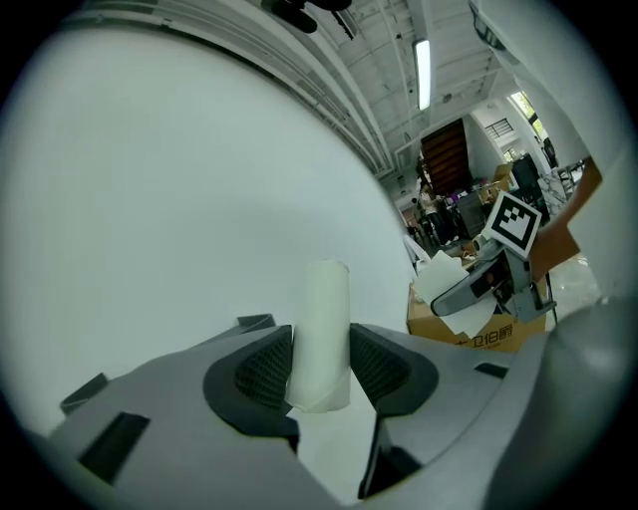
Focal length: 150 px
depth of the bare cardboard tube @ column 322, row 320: 9.4 cm
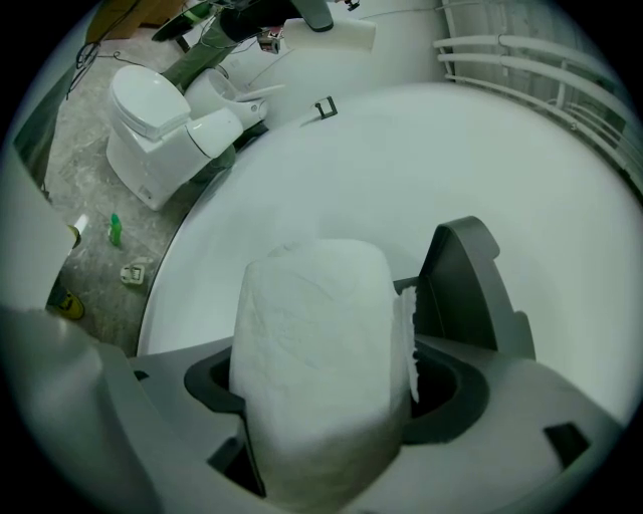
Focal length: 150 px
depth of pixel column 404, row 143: 29.1 cm
